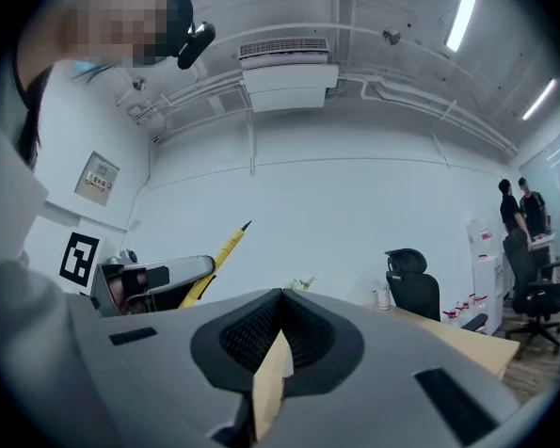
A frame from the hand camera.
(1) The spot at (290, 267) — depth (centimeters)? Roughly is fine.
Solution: That's 109 centimeters.
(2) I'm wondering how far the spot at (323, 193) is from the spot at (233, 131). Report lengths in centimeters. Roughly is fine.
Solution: It comes to 140 centimeters.
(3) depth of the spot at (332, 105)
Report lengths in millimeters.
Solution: That's 1573 millimeters.
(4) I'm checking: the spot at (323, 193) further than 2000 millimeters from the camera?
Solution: No
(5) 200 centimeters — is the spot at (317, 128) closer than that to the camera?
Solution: Yes
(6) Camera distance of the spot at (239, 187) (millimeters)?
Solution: Close to 1361 millimeters.
